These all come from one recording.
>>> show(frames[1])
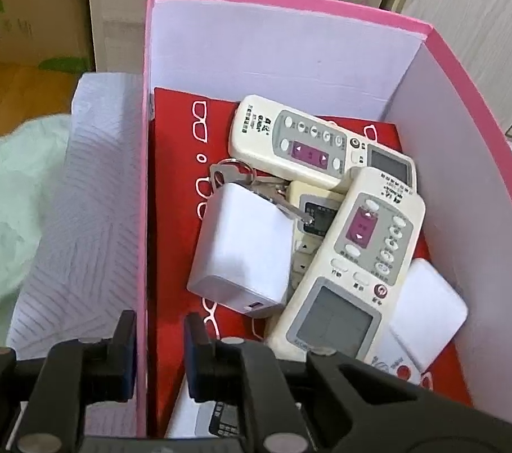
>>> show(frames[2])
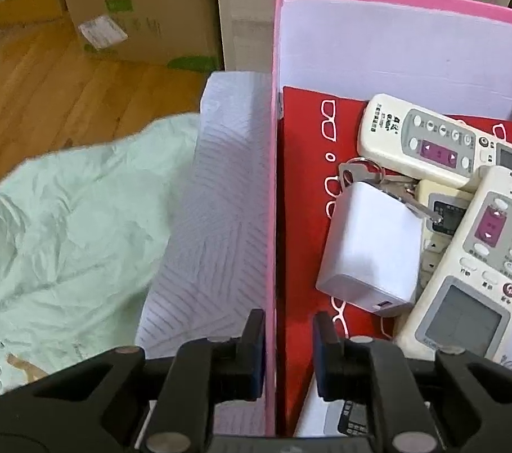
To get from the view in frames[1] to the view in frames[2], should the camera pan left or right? left
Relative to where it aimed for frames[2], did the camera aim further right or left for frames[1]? right
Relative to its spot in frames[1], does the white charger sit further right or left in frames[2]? right
